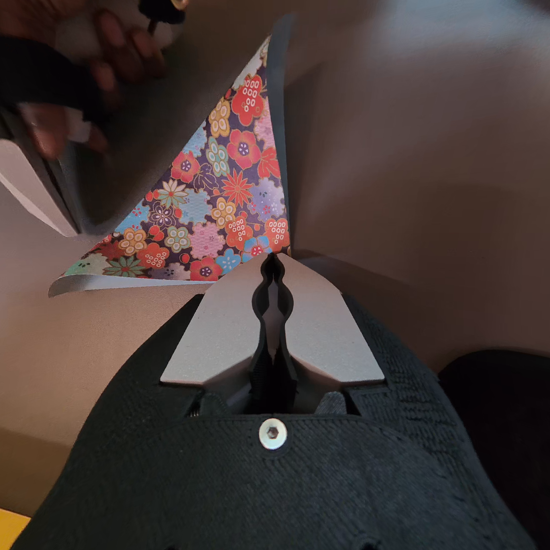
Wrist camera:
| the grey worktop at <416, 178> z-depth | 14.4 cm |
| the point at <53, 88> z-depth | 10.8 cm |
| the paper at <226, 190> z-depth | 14.2 cm |
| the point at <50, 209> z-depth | 12.6 cm |
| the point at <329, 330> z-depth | 7.9 cm |
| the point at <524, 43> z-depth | 14.4 cm |
